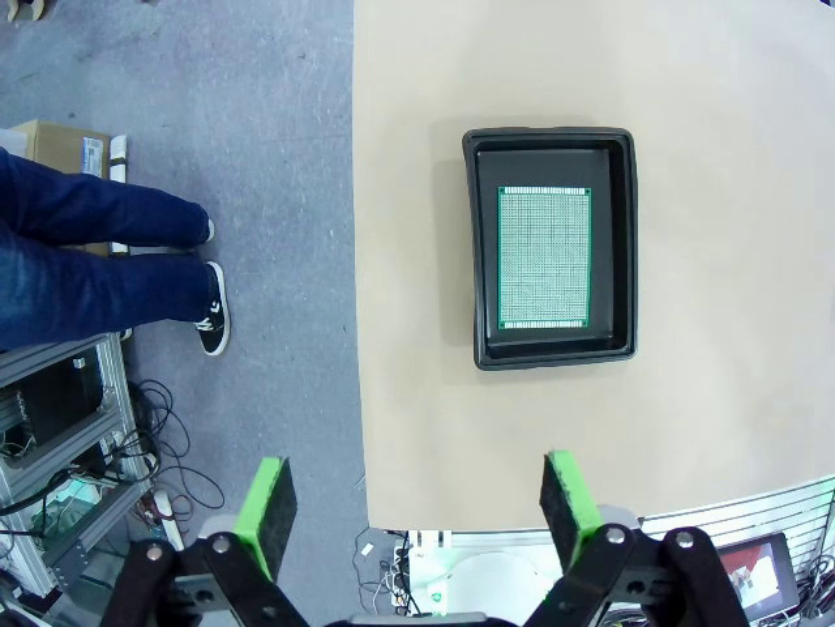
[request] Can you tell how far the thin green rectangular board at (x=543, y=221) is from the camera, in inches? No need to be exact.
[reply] about 15 in
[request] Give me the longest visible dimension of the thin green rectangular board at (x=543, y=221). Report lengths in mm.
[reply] about 119 mm
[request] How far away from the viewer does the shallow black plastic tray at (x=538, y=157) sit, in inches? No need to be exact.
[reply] about 14 in
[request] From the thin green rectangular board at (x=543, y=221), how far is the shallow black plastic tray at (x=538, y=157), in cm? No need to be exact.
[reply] about 5 cm
